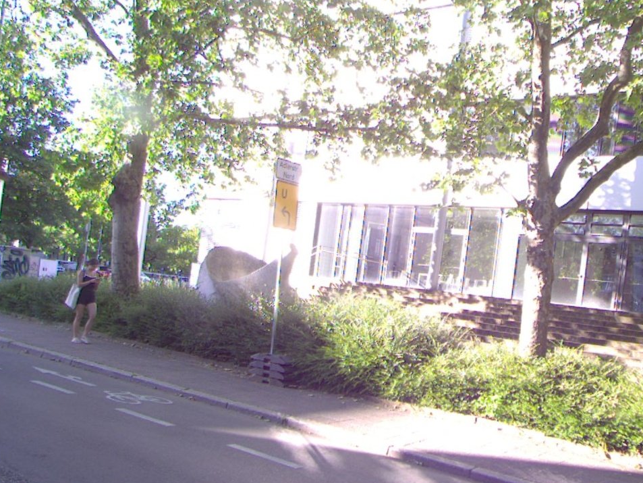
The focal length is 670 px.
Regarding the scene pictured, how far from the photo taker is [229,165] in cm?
1805

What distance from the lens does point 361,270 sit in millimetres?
27784

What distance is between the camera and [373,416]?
28.9 feet

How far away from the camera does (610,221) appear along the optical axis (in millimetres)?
25249

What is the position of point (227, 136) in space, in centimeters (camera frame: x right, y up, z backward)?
(-227, 250, -1763)

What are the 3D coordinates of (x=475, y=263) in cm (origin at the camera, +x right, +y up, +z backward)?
(776, -104, -3287)

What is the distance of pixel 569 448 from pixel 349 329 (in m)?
3.87

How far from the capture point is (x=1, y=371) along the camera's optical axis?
10003 mm

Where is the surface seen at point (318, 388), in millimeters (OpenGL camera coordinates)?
(-36, -2260, -10677)

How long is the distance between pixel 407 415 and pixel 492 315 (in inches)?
349

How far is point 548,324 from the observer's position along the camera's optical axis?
905 centimetres

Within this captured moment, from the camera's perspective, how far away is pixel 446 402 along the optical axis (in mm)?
9153

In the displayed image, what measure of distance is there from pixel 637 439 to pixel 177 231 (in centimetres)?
4829

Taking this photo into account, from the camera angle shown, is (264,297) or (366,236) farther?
(366,236)

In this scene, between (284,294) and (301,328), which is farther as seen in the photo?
(284,294)

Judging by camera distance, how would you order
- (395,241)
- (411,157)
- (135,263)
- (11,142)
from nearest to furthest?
(411,157), (135,263), (395,241), (11,142)

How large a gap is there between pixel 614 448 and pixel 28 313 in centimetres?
1409

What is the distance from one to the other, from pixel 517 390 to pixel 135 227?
33.3ft

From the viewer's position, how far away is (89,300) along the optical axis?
13.8 m

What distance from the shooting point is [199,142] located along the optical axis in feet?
58.8

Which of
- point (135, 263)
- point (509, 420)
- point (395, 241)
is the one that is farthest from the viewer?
point (395, 241)

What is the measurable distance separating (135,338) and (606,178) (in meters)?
9.83

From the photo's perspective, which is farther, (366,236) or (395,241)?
(395,241)
